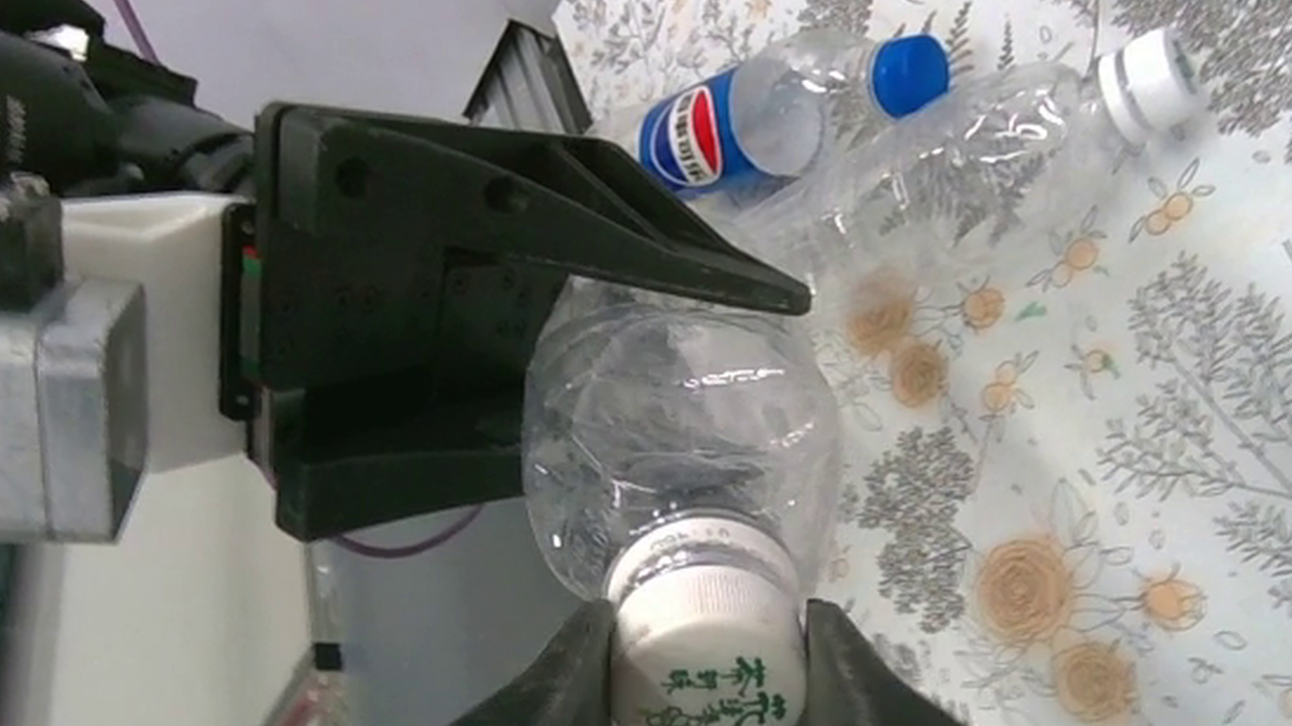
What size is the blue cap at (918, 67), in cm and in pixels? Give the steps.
Physical span ~ 3.2 cm
Edges: (873, 90), (945, 54)
Span in the image = sqrt((945 - 873)**2 + (90 - 54)**2) = 80 px
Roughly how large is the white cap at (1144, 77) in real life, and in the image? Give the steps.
Physical span ~ 2.9 cm
Edges: (1127, 46), (1171, 127)
Span in the image = sqrt((1171 - 1127)**2 + (127 - 46)**2) = 92 px
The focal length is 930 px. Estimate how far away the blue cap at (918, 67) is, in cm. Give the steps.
Depth = focal length * physical span / span in the image = 930 * 3.2 / 80 = 37.2 cm
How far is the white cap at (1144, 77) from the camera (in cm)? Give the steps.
Depth = focal length * physical span / span in the image = 930 * 2.9 / 92 = 29.3 cm
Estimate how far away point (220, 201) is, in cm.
19.4
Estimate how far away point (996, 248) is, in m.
0.37
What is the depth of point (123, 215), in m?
0.18
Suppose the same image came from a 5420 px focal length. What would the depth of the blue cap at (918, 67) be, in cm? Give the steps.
Depth = focal length * physical span / span in the image = 5420 * 3.2 / 80 = 216.8 cm
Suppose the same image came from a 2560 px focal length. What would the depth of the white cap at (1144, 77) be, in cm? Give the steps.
Depth = focal length * physical span / span in the image = 2560 * 2.9 / 92 = 80.7 cm
